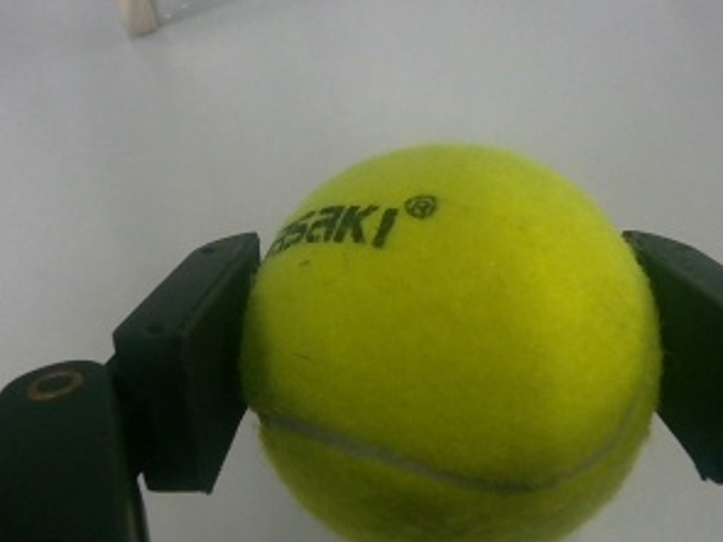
[request] From the camera, how far is point x=574, y=386? Give it in mm. Answer in a sentence.
[reply] The camera is 66 mm from point x=574, y=386.
[request] I'm checking: point x=300, y=268 further than 60 mm from the camera? Return a boolean.
[reply] true
[request] How do point x=540, y=486 and point x=677, y=52 compare, which is closer to the camera? Answer in a sentence.
[reply] It's point x=540, y=486.
[request] depth of point x=552, y=160
Give it in mm. Tell me briefly.
[reply] 177 mm or so.
